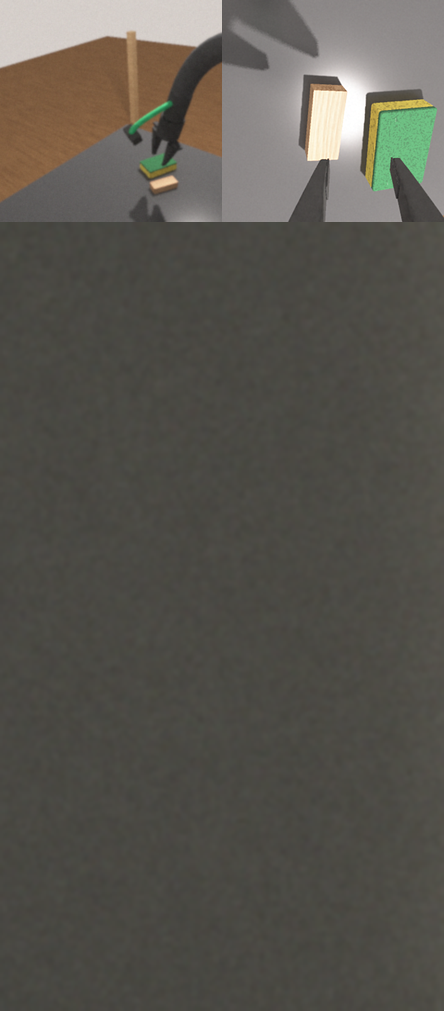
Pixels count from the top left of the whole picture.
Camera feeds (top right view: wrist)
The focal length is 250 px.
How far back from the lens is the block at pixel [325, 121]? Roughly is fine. 25 cm
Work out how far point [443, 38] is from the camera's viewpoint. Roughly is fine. 26 cm
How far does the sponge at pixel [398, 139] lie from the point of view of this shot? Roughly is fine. 27 cm
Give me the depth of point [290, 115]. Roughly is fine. 26 cm
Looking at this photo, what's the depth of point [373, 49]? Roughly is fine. 25 cm
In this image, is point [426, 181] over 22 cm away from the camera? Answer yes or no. yes
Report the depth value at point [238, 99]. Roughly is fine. 24 cm
